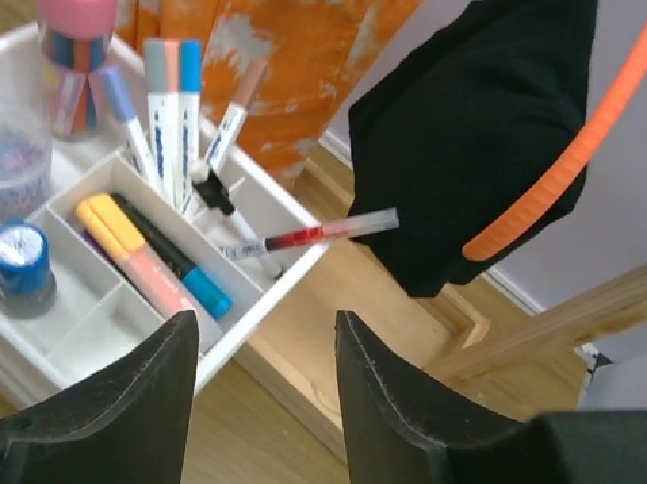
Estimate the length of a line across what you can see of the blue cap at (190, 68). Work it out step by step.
Real size: about 2.9 cm
Edges: (190, 39), (190, 91)
Size in the image = 91 - 39 = 52 px
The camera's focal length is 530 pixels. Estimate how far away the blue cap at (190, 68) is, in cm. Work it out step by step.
Depth = focal length * real size / size in the image = 530 * 2.9 / 52 = 29.6 cm
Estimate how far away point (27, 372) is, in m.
0.307
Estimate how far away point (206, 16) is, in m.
0.375
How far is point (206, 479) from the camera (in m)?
0.495
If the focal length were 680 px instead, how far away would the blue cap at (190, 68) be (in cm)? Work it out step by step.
Depth = focal length * real size / size in the image = 680 * 2.9 / 52 = 37.9 cm
